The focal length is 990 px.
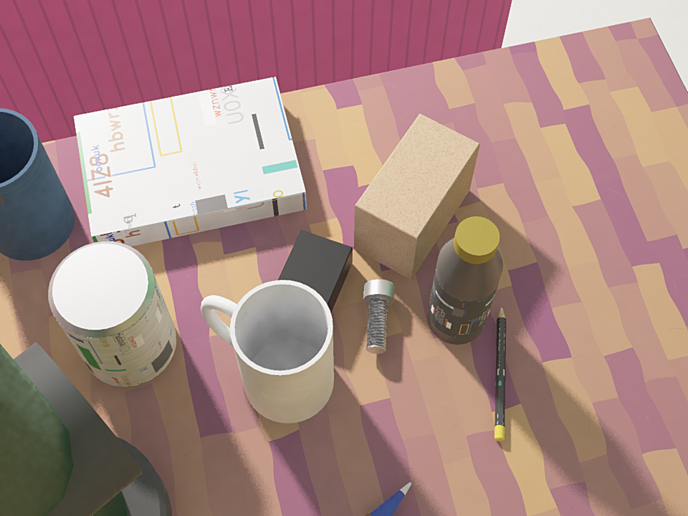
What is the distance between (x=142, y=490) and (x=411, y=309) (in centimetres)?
25.2

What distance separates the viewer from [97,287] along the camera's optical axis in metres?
0.684

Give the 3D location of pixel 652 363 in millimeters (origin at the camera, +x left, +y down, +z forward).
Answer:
(-243, 83, 776)

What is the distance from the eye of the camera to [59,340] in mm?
785

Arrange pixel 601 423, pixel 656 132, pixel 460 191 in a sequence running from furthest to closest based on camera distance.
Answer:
pixel 656 132, pixel 460 191, pixel 601 423

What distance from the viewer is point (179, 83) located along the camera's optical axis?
1.310 metres

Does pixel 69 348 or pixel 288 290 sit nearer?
pixel 288 290

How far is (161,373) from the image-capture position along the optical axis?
772mm

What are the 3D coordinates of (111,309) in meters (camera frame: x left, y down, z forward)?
(0.160, 0.036, 0.676)

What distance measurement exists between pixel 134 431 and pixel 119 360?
7.0 cm

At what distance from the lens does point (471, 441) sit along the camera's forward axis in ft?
2.453

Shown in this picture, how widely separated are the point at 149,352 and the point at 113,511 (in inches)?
4.87

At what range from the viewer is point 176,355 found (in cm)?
77.9

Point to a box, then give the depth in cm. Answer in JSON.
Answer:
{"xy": [414, 196], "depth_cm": 76.0}

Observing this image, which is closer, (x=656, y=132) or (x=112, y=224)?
(x=112, y=224)

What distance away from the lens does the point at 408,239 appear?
2.465ft

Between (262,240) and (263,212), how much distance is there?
23 mm

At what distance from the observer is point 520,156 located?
2.831 feet

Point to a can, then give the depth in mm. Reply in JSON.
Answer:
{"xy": [113, 313], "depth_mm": 675}
